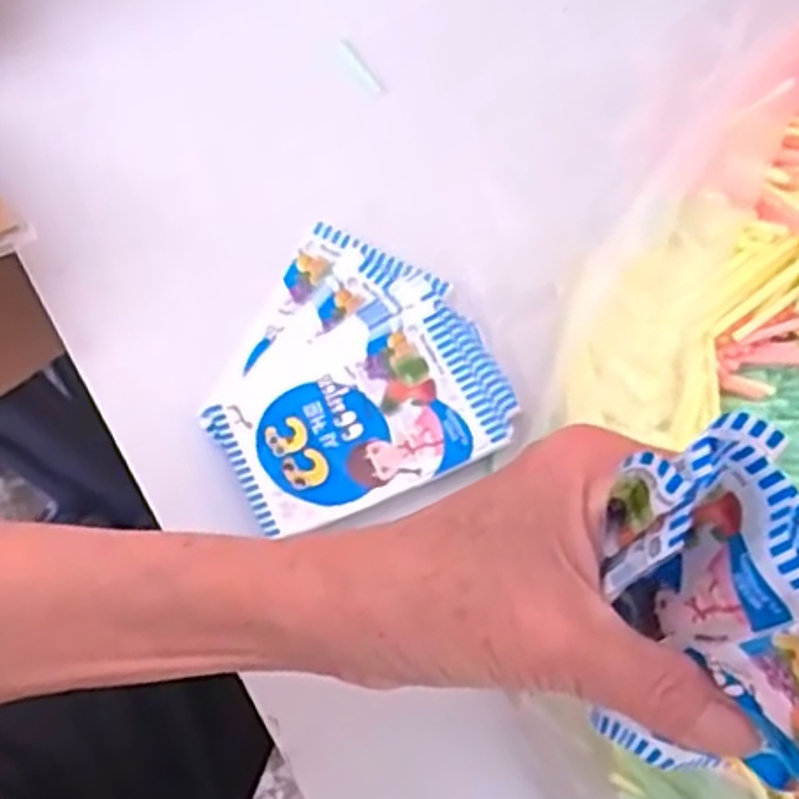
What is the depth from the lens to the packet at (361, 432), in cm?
41.8
